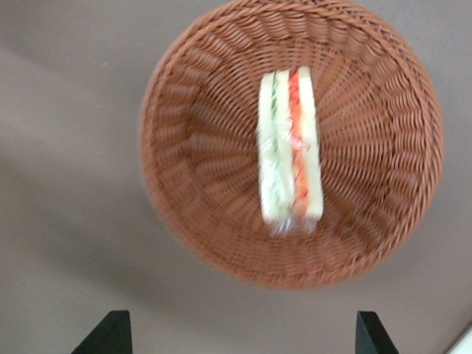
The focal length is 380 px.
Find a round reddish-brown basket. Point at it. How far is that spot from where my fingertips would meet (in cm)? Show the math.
Where the fingertips would meet: at (246, 316), depth ≈ 16.3 cm
Round reddish-brown basket: at (378, 114), depth ≈ 39.2 cm
Forward = object depth - fingertip depth = 39.2 - 16.3 = 22.9 cm
Right of the fingertips ≈ 11.8 cm
Down from the fingertips ≈ -13.4 cm
Straight-line distance = sqrt(forward^2 + right^2 + down^2) = sqrt(22.9^2 + 11.8^2 + (-13.4)^2) = 29.0 cm
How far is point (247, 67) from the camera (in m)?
0.39
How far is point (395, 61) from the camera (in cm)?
33.9
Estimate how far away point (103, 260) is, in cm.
48.9
